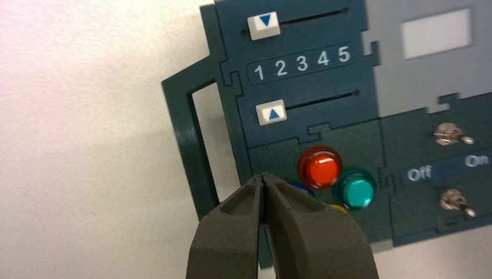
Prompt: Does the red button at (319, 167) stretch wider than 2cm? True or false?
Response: True.

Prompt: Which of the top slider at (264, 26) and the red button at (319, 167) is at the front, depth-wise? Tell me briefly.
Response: Looks like the top slider.

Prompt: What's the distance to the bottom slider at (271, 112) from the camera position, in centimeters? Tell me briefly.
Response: Estimated at 16.9cm.

